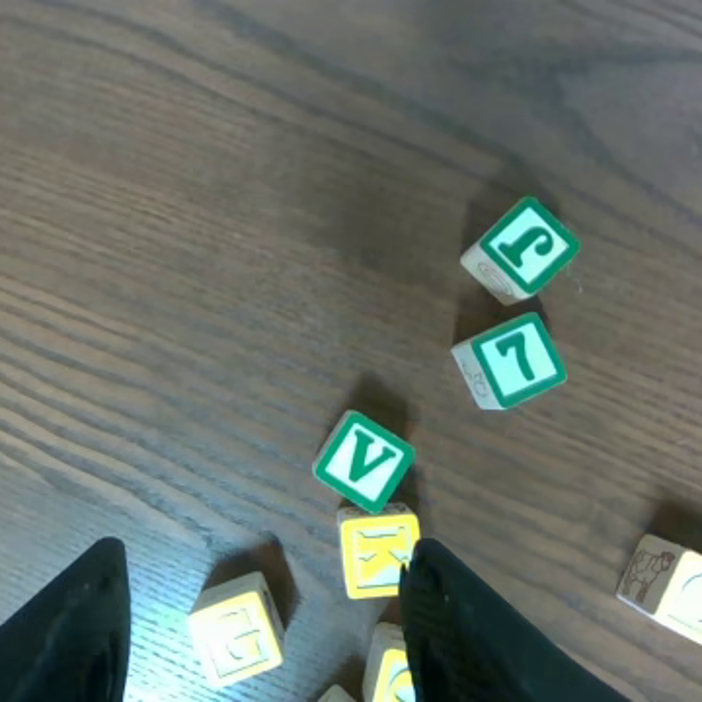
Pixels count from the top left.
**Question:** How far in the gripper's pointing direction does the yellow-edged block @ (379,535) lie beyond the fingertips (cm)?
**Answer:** 11.8 centimetres

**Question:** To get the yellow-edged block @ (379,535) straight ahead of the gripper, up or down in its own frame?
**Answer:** down

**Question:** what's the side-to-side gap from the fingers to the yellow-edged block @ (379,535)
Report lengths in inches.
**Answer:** 1.8 inches to the right

